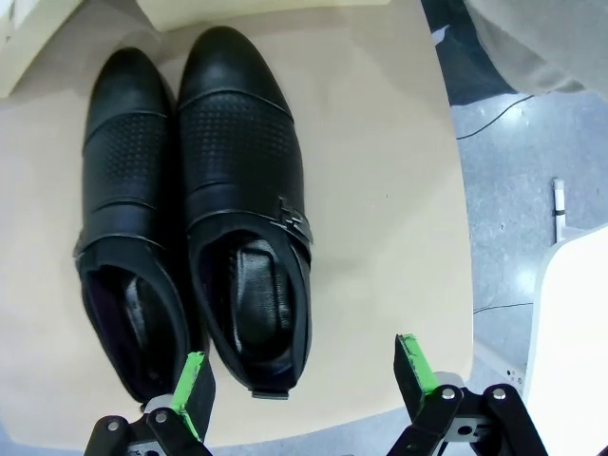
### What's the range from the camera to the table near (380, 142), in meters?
Roughly 0.284 m from the viewpoint.

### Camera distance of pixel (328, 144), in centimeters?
Estimated at 28.0 cm.

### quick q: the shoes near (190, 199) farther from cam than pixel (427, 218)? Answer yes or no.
No.

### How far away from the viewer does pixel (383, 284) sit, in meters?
That's 0.302 m.

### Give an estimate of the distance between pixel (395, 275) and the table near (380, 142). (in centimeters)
Best guess: 11.8 cm.

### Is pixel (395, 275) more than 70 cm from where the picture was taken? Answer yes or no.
No.

